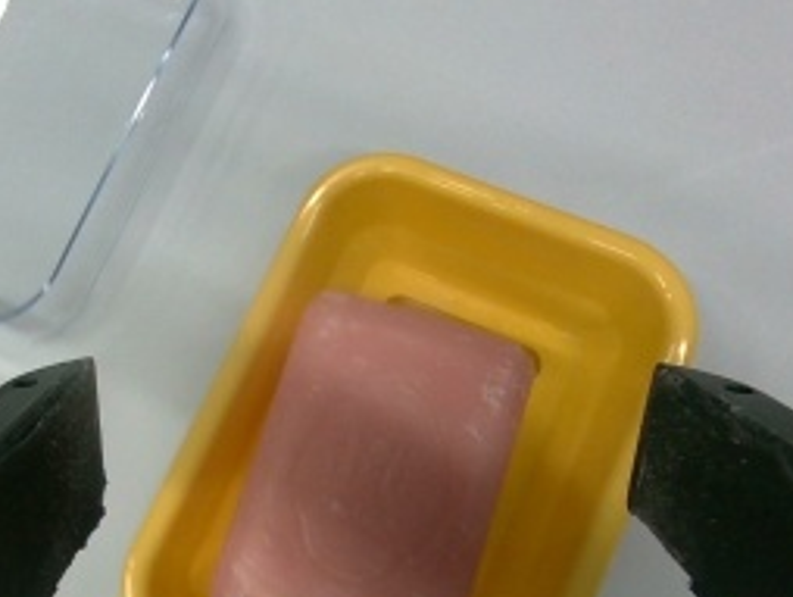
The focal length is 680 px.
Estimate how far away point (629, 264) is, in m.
0.15
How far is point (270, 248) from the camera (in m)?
0.20
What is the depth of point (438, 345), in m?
0.14
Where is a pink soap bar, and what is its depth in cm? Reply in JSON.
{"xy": [357, 536], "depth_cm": 13.9}
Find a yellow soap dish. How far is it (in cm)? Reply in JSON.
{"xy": [407, 235], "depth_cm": 17.3}
